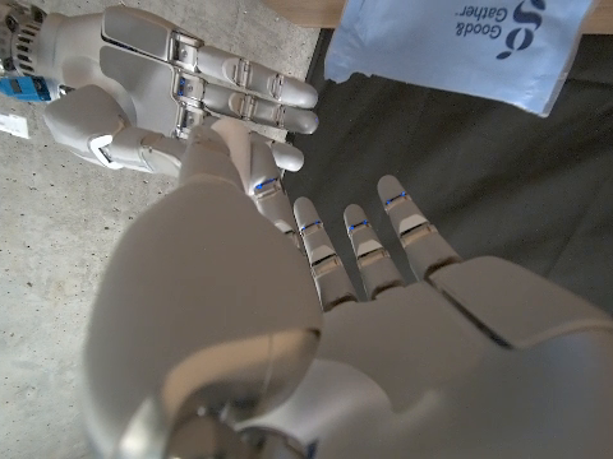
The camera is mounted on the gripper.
Q: Give me the depth of the bag located at [459, 46]. Reply in plain English. Not visible? Then just say n/a.
A: 15.2cm.
